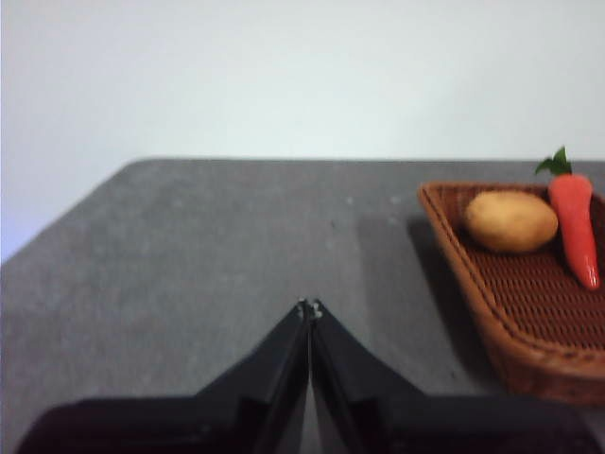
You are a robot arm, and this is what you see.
the spot at pixel (458,185) range from camera (cm) = 48.3
the spot at pixel (320,96) range from camera (cm) = 71.5
the spot at pixel (123,440) range from camera (cm) = 5.2
the spot at pixel (284,429) range from camera (cm) = 8.8
